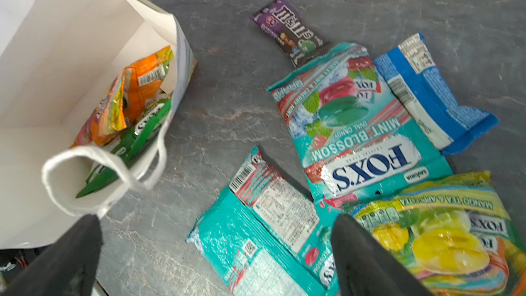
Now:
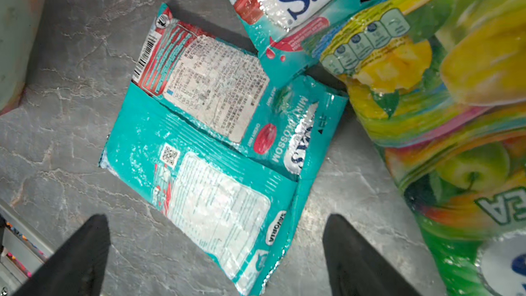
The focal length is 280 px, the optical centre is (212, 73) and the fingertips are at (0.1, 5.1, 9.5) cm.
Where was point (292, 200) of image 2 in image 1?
out of view
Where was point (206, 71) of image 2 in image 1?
[282, 201]
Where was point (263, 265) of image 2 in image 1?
out of view
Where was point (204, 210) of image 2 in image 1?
[265, 292]
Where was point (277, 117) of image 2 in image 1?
[320, 244]
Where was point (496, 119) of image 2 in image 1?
[436, 280]
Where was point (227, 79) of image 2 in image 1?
[294, 211]
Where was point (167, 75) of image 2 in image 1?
[257, 195]
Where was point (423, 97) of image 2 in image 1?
[403, 258]
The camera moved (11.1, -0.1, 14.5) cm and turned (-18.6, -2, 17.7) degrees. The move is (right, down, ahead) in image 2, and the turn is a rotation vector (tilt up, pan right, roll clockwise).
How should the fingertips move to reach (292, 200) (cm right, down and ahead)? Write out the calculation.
Same point in image 1: out of view, so can't triangulate
Depth ≈ 16.7 cm
Right of the camera ≈ 4.8 cm
Down from the camera ≈ 7.1 cm
Offset = (right, down, depth) - fingertips = (4.8, 7.1, 16.7) - (0.1, 5.1, 9.5) = (4.7, 2.0, 7.2) cm
Between the fingers? no
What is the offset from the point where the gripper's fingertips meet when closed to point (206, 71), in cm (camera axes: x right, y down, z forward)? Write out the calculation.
Same point in image 1: (282, 201)
Lens distortion: small
Corrected for the turn = (282, 201) rotated by (18.6, 2, -17.7) degrees = (307, 78)
Parallax in x = 307 - 206 = 101 px
Pixels from centre = 307 - 212 = 95 px
Depth = (focal length * move right - pixels from centre * move ahead) / parallax = (280 * 11.1 - 95 * 14.5) / 101 = (3108 - 1377.5) / 101 = 1730.5 / 101 = 17.1 cm
Right of the camera = (x - centre x) * depth / focal length = (206 - 212) * 17.1 / 280 = -0.4 cm
Down from the camera = (y - centre y) * depth / focal length = (71 - 73) * 17.1 / 280 = -0.1 cm
Offset = (right, down, depth) - fingertips = (-0.4, -0.1, 17.1) - (0.1, 5.1, 9.5) = (-0.5, -5.2, 7.6) cm
Between the fingers? no
